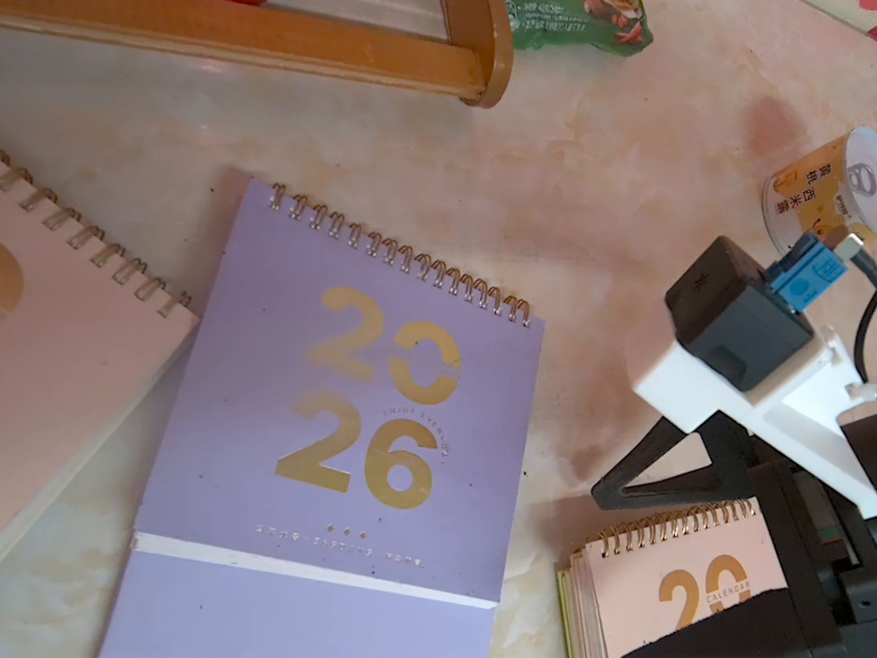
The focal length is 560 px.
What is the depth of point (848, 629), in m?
0.17
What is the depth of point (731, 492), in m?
0.25
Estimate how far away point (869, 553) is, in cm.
17.3
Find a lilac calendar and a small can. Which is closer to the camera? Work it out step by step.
Lilac calendar: pixel (308, 595), depth ≈ 22.5 cm
Small can: pixel (833, 195), depth ≈ 38.6 cm
Comparison: 22.5 < 38.6
Answer: lilac calendar
